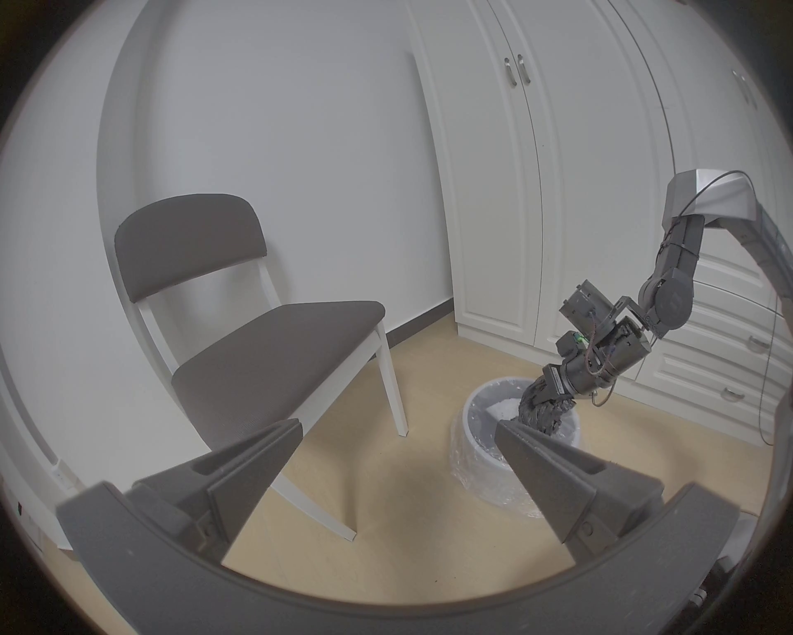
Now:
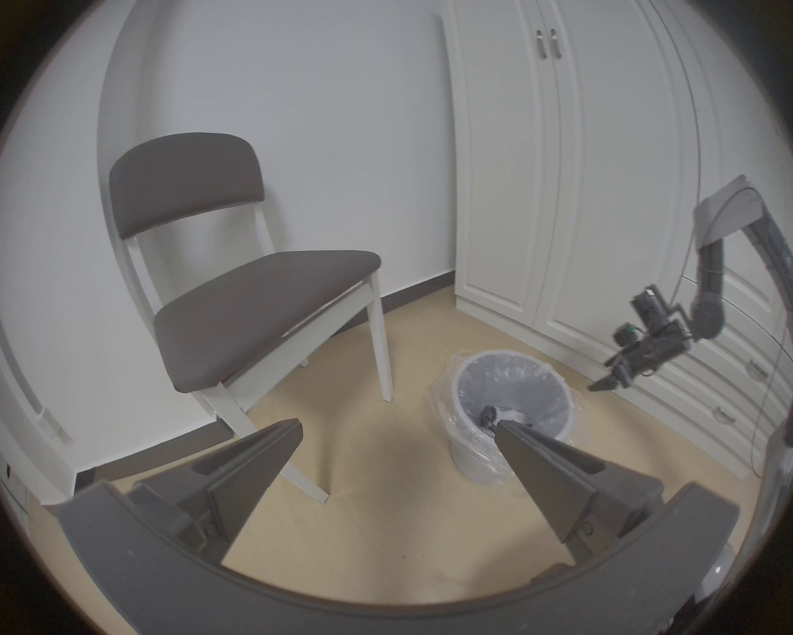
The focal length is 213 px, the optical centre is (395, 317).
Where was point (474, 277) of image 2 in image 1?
[472, 304]
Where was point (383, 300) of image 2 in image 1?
[388, 338]
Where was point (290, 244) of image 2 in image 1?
[294, 293]
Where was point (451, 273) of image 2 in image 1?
[449, 301]
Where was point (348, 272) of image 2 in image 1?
[356, 325]
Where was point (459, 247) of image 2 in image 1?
[454, 277]
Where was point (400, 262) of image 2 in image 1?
[400, 298]
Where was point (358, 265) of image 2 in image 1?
[365, 316]
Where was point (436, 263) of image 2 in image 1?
[434, 294]
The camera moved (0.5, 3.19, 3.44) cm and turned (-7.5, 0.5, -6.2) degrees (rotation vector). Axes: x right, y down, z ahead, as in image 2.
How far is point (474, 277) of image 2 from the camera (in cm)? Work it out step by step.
In image 1: (472, 304)
Lens distortion: small
Corrected for the turn = (472, 304) rotated by (7.5, -0.5, 6.2) degrees = (473, 284)
Shift in y = 284 - 277 = 7 px, too small to triangulate
Depth ≈ 88.1 cm
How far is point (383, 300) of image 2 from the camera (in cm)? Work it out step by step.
In image 1: (388, 338)
Lens distortion: small
Corrected for the turn = (388, 338) rotated by (7.5, -0.5, 6.2) degrees = (385, 309)
Shift in y = 309 - 300 = 9 px, too small to triangulate
Depth ≈ 103.2 cm
